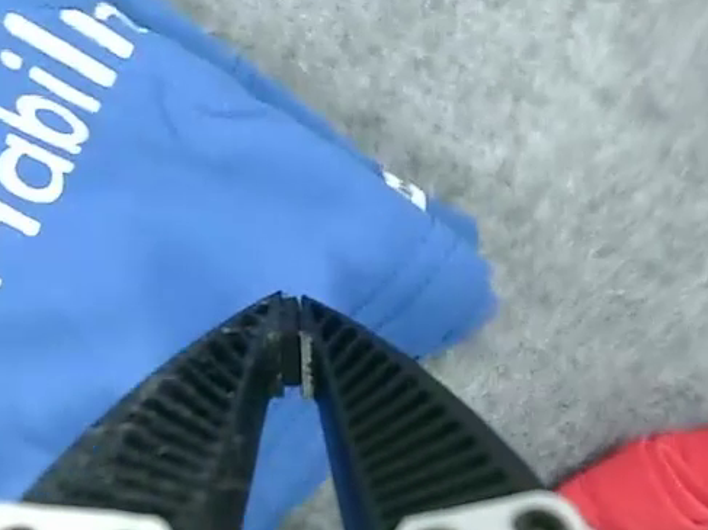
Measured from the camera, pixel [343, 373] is 0.112 m away.
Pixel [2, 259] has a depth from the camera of 0.137 m.
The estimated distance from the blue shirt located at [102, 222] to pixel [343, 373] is 0.064 m.
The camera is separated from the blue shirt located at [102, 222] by 0.138 m.
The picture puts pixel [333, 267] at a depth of 0.144 m.
